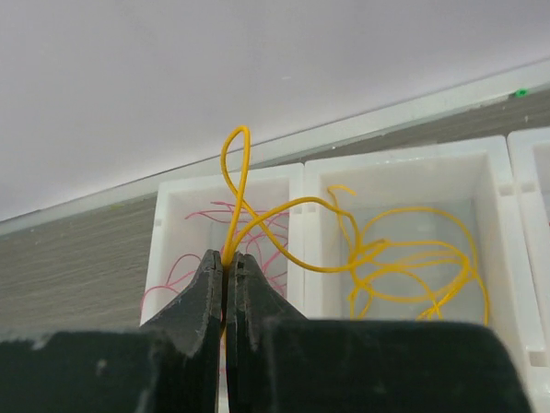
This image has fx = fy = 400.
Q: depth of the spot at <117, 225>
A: 0.421 m
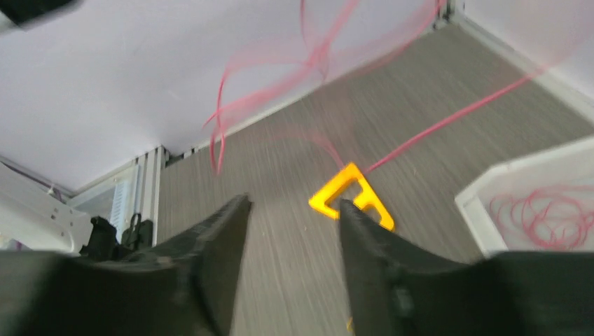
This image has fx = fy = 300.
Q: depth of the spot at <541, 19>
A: 0.444 m
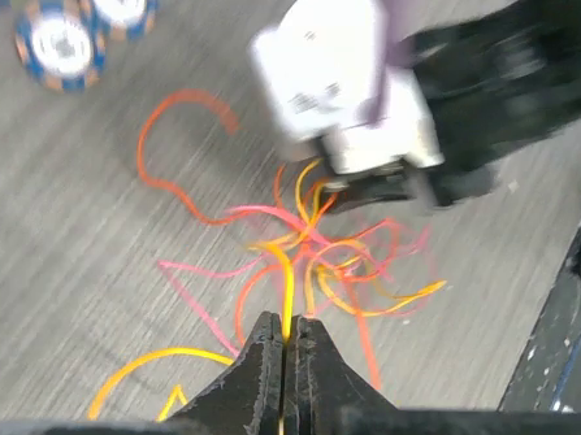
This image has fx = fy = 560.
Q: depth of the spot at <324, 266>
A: 0.354 m
